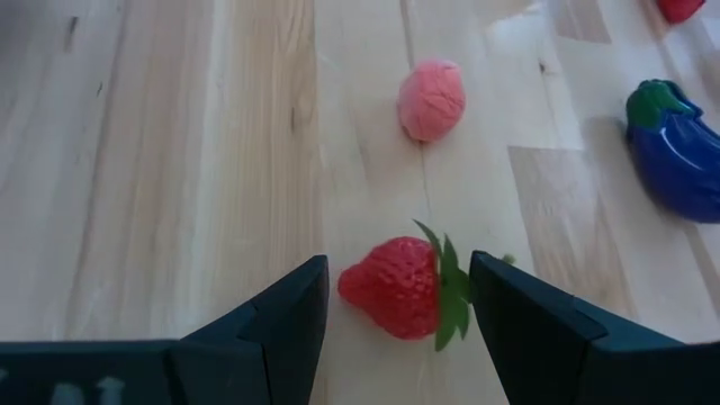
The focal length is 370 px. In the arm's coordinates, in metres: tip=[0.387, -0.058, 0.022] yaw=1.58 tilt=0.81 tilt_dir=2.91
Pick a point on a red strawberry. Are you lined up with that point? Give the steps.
Red strawberry: pixel (396, 296)
Going straight down, the gripper lands at: (397, 269)
Offset right in the picture: about -0.001 m
Offset up in the picture: about -0.008 m
Picture right, in the arm's axes = (cos(yaw), sin(yaw)) = (cos(1.58), sin(1.58)) = (-0.009, 1.000)
Picture up, in the arm's axes = (-sin(yaw), cos(yaw)) = (-1.000, -0.009)
Move = offset right * picture right + offset up * picture up = -0.001 * (-0.009, 1.000) + (-0.008) * (-1.000, -0.009) = (0.008, -0.001) m
Target = tip + move = (0.387, -0.058) + (0.008, -0.001) = (0.395, -0.059) m
Length of the move = sqrt(0.008^2 + (-0.001)^2) = 0.008 m
Lined up (within 0.02 m)? 0.008 < 0.02, so yes
